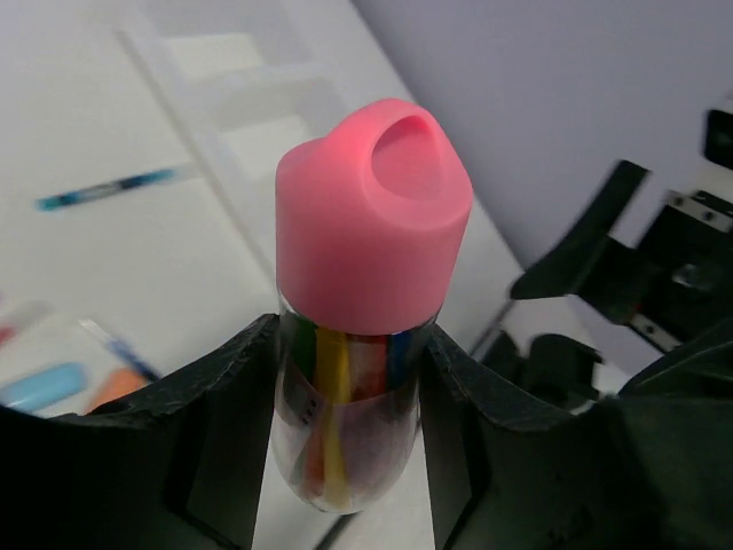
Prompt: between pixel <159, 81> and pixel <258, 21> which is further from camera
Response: pixel <258, 21>

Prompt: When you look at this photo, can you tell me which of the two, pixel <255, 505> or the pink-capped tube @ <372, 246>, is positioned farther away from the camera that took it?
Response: pixel <255, 505>

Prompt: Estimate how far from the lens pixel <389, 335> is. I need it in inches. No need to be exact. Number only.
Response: 4

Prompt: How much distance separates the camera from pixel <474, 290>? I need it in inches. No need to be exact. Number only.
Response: 27

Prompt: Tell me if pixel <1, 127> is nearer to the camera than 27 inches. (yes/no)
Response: yes

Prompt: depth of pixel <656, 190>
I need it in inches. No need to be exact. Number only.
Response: 25

